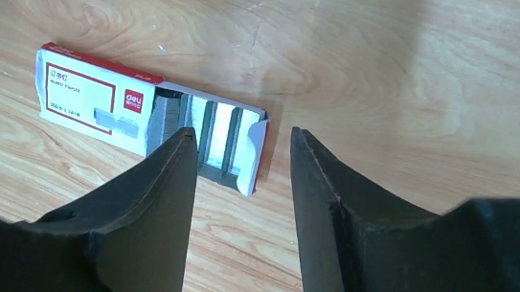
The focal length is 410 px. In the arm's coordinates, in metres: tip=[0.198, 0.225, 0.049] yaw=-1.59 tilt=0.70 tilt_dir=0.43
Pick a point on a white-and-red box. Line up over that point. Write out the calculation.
White-and-red box: pixel (93, 91)
Spot straight below the gripper: (255, 113)
Offset right in the picture ~ -0.081 m
Offset up in the picture ~ 0.004 m
Picture right, in the arm's axes = (cos(yaw), sin(yaw)) = (cos(-1.59), sin(-1.59)) = (-0.019, -1.000)
Picture up, in the arm's axes = (-sin(yaw), cos(yaw)) = (1.000, -0.019)
Move = offset right * picture right + offset up * picture up = -0.081 * (-0.019, -1.000) + 0.004 * (1.000, -0.019) = (0.006, 0.081) m
New position = tip + move = (0.198, 0.225) + (0.006, 0.081) = (0.204, 0.306) m
Distance to move = sqrt(0.006**2 + 0.081**2) = 0.081 m
Lined up before the move (within 0.02 m)? 0.081 >= 0.02, so no
